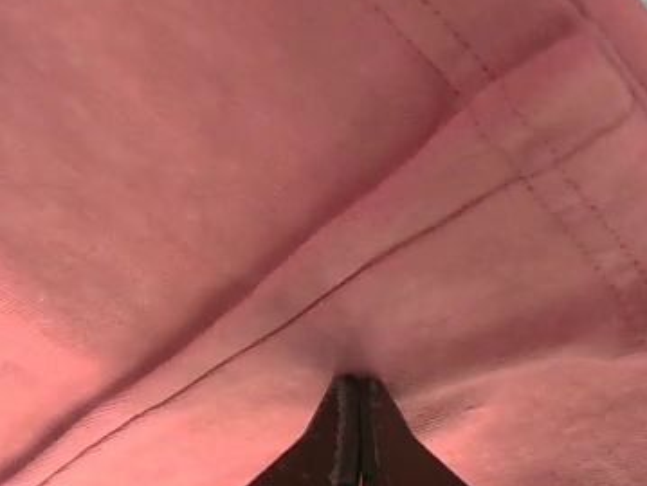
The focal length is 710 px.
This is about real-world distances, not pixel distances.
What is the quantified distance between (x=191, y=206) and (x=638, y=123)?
0.243ft

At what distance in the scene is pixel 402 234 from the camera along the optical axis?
122 mm

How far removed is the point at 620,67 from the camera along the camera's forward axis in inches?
4.02

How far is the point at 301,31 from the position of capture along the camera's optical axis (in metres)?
0.11

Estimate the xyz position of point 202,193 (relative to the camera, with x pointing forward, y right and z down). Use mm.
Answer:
(125, -21, -8)

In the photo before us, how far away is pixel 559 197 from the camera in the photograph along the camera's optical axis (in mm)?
113

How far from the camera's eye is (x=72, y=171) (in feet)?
0.41

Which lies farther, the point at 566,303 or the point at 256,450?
the point at 256,450

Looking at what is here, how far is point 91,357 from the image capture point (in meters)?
0.15

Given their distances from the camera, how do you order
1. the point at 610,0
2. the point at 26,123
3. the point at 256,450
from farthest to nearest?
the point at 256,450 > the point at 26,123 > the point at 610,0

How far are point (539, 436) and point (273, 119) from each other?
87 millimetres

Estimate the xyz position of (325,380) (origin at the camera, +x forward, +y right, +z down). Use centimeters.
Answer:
(14.3, 0.0, 2.8)

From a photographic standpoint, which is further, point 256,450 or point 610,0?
point 256,450

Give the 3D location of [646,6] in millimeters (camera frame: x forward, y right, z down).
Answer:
(102, 47, -34)

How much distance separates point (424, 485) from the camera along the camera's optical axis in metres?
0.09

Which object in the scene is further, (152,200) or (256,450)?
(256,450)

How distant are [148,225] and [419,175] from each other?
0.05 m

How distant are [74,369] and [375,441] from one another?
0.08 m

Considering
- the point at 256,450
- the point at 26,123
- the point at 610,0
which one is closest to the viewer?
the point at 610,0

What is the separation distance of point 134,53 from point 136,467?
0.10m

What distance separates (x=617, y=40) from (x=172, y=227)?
7.9 cm

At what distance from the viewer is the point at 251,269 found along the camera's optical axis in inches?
5.19

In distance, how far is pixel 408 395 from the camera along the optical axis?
5.50 inches
